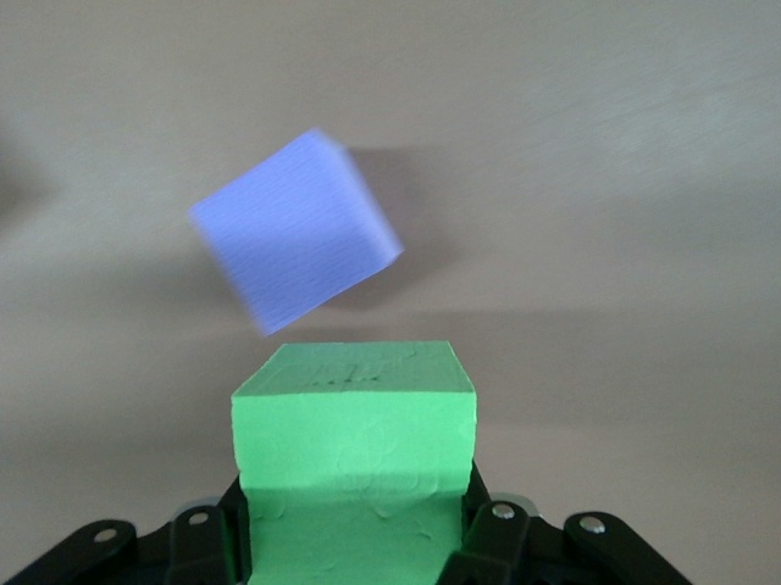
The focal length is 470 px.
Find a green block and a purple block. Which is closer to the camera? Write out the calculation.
Green block: pixel (354, 428), depth ≈ 11.5 cm
Purple block: pixel (297, 246), depth ≈ 18.5 cm
Depths: 11.5 < 18.5
Answer: green block
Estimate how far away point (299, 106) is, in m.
0.23
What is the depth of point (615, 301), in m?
0.24
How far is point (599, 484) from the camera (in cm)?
25.6
